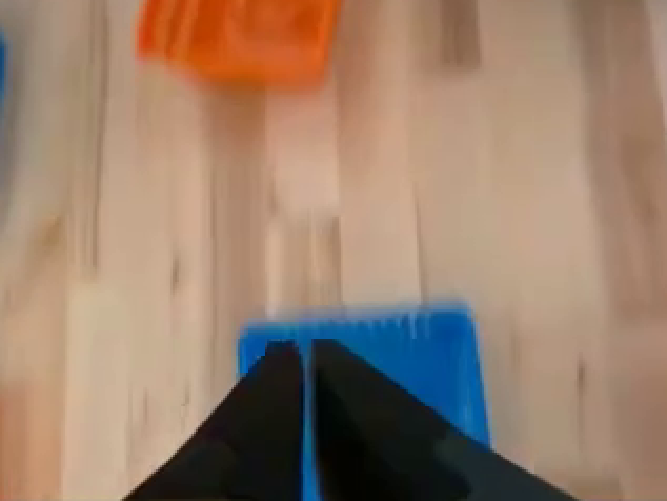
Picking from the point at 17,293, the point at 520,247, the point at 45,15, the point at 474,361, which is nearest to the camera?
the point at 474,361

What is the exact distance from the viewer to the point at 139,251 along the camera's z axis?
0.42 meters

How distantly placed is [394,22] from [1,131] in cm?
27.8

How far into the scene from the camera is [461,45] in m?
0.42

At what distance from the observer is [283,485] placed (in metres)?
0.06

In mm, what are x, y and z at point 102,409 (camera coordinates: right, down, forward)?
(-142, 97, 401)

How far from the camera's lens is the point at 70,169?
1.445ft

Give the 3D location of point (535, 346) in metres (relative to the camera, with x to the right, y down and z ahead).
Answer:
(0.105, 0.051, 0.380)

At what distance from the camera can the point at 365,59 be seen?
0.43 m

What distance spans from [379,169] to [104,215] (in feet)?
0.58

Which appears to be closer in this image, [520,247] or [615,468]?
[615,468]

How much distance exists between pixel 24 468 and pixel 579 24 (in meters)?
0.42

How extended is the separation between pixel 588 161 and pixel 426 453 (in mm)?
359

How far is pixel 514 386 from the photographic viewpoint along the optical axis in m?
0.38

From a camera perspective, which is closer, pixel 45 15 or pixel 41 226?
pixel 41 226

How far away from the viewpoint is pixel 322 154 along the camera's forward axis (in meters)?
0.42

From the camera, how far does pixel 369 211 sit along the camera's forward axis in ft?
1.34

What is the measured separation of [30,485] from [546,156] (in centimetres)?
36.1

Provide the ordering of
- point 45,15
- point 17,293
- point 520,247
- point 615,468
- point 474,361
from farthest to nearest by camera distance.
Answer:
point 45,15, point 17,293, point 520,247, point 615,468, point 474,361

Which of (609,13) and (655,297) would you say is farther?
(609,13)

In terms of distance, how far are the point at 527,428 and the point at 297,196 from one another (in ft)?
0.59

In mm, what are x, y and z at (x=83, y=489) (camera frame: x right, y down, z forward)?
(-151, 144, 392)

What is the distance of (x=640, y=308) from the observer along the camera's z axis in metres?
0.38
